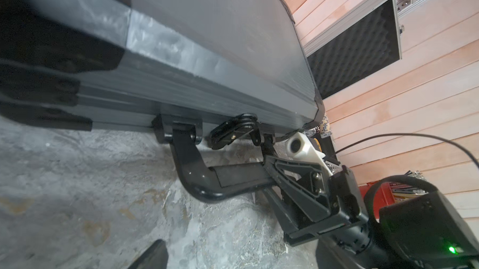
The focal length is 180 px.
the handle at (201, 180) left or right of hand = Left
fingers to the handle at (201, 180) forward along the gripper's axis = 4cm
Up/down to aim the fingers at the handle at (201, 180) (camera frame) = Up
